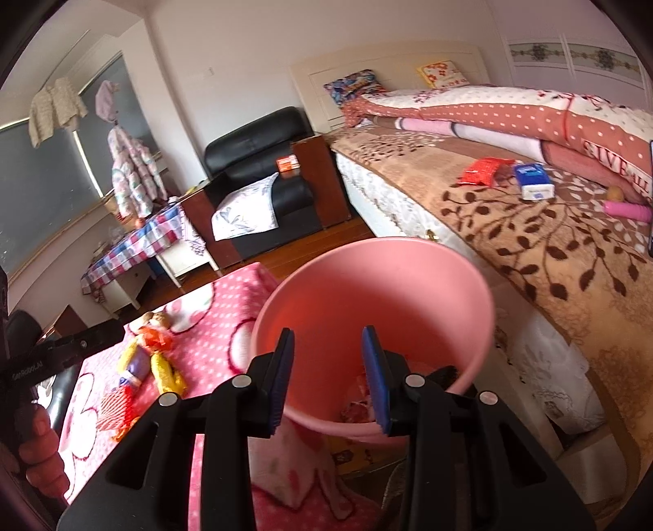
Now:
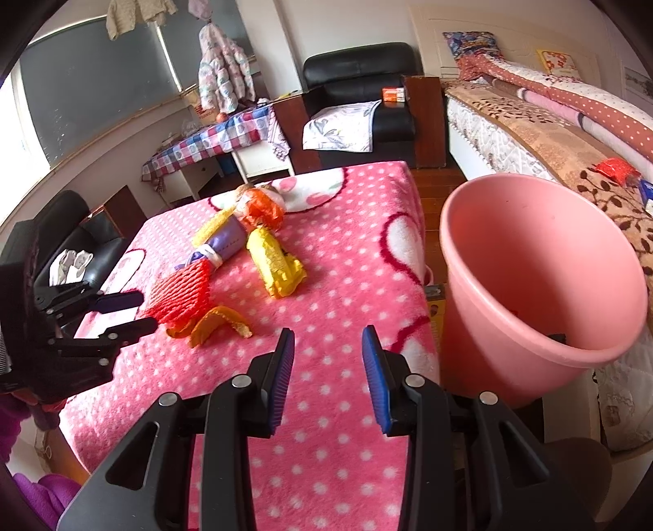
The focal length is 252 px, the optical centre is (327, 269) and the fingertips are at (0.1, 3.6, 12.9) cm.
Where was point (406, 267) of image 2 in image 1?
[240, 371]
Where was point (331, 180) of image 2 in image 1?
[204, 296]
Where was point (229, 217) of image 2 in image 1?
[136, 348]
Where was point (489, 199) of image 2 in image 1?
[321, 279]
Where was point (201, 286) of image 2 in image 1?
[126, 405]
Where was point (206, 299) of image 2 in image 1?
[131, 414]
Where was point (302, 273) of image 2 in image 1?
[182, 385]
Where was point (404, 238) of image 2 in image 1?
[241, 345]
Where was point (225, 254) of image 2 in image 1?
[141, 376]
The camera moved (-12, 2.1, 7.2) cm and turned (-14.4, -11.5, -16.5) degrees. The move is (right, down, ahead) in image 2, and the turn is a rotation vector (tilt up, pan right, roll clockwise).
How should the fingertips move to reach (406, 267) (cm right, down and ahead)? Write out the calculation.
Match in image 1: (240, 371)
Lens distortion: too large to triangulate
Depth by eye ≈ 19.3 cm
Right of the camera ≈ 6.2 cm
Down from the camera ≈ -0.1 cm
From the fingertips = (right, down, depth) - fingertips = (6.2, -0.1, 19.3) - (0.1, 3.6, 12.9) = (6.1, -3.7, 6.4) cm
Would closing now pinch that exact spot? no
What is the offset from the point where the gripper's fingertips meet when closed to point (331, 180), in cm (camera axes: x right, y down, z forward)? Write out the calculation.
Match in image 1: (204, 296)
Lens distortion: too large to triangulate
Depth by eye ≈ 33.5 cm
Right of the camera ≈ 0.5 cm
Down from the camera ≈ -12.3 cm
From the fingertips = (right, down, depth) - fingertips = (0.5, -12.3, 33.5) - (0.1, 3.6, 12.9) = (0.4, -15.9, 20.6) cm
Would closing now pinch that exact spot? no
